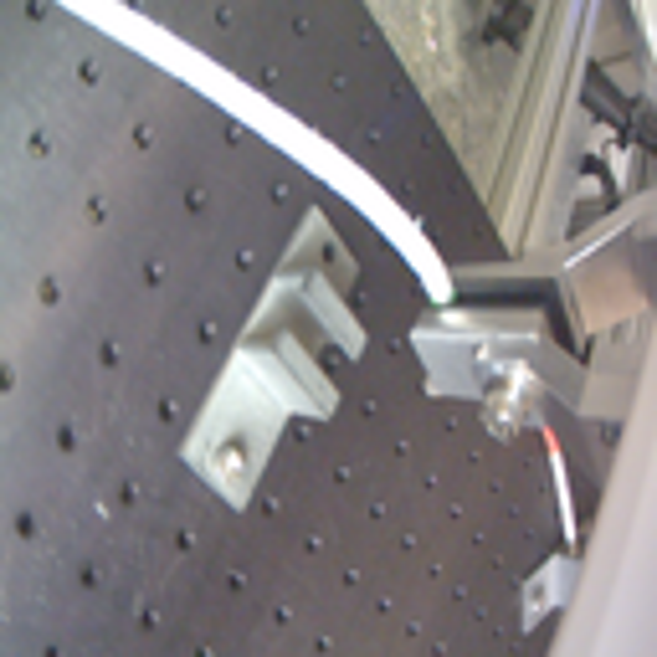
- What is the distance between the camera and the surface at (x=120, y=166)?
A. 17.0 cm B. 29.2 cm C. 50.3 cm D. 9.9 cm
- A
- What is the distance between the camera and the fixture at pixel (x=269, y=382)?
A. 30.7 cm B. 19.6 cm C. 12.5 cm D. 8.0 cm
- B
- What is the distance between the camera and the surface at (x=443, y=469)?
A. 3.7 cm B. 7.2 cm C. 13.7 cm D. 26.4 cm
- D
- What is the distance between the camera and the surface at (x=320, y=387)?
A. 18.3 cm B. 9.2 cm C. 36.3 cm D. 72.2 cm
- A
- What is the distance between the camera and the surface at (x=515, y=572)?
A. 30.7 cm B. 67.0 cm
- A
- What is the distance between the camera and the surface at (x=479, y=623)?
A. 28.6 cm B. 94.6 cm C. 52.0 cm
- A
